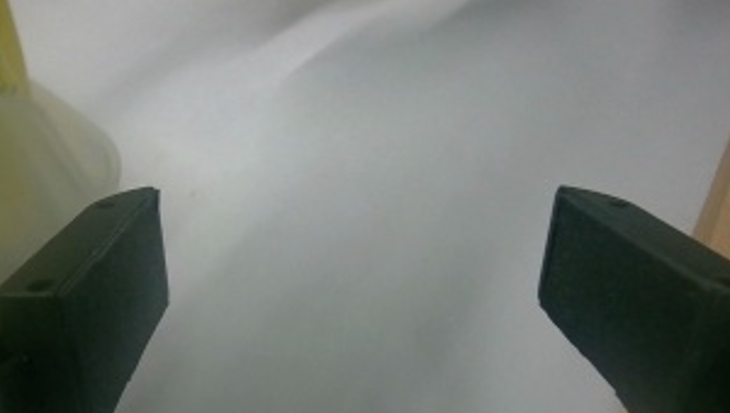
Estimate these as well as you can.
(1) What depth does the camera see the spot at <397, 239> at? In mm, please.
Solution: 186
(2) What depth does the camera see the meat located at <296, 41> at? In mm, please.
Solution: not in the image
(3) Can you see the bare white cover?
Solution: yes
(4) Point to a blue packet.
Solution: not in this picture
